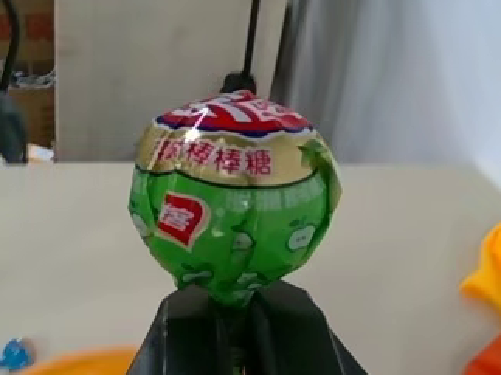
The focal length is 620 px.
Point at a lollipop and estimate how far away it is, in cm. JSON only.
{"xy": [233, 199], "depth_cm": 7.7}
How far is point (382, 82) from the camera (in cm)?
108.2
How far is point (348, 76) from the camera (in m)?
1.208
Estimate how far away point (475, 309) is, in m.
0.589
